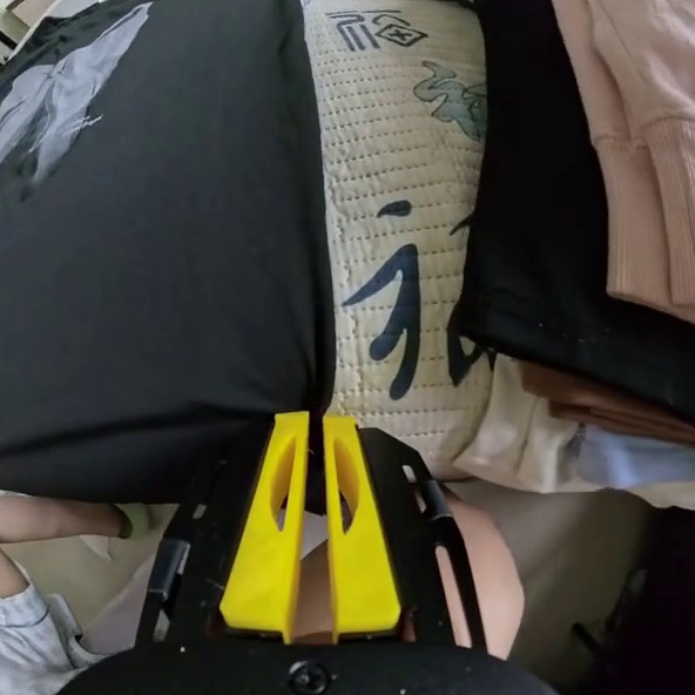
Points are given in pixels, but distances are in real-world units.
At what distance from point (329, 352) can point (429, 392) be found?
0.181 ft

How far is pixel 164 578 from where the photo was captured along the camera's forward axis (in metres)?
0.052

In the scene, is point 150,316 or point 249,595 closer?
point 249,595

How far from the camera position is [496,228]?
0.138 m

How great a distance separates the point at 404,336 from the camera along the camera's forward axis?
16.7 cm

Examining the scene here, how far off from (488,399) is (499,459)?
3.4 cm

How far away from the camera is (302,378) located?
163 mm

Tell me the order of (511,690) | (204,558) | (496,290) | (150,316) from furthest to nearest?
(150,316)
(496,290)
(204,558)
(511,690)

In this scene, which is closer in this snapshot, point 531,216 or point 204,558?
point 204,558

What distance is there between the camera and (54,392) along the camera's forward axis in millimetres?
150

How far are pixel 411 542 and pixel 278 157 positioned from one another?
0.622ft

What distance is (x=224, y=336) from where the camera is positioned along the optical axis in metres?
0.156

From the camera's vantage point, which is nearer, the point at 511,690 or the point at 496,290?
the point at 511,690

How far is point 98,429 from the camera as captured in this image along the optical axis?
151mm

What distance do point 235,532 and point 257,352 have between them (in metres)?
0.103

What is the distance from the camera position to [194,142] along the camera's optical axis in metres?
0.171

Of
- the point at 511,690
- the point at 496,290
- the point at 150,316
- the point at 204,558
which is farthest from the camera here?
the point at 150,316

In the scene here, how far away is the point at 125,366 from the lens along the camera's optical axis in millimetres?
151

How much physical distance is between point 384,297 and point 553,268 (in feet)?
0.266

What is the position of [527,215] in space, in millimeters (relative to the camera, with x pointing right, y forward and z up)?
(79, 133, 61)

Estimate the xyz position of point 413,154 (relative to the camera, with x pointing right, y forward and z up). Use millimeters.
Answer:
(40, 179, 114)

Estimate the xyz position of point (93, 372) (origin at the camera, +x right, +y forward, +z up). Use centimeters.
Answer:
(-14.1, 15.1, -0.7)

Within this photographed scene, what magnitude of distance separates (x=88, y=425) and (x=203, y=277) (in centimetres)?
10.9
